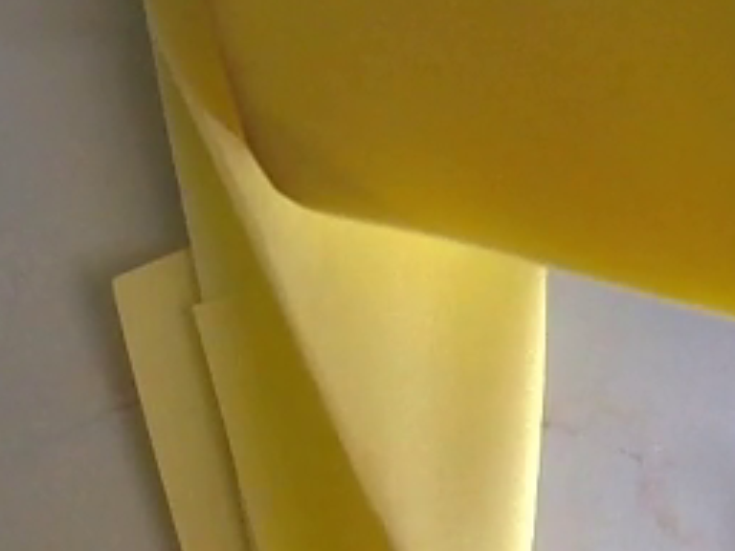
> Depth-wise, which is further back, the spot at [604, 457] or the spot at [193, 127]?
The spot at [604, 457]
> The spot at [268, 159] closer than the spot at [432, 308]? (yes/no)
Yes
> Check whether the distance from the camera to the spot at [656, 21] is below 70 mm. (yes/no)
Yes
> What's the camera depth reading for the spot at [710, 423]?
127 mm
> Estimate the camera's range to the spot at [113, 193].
73 mm
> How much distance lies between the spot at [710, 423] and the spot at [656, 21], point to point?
92 mm
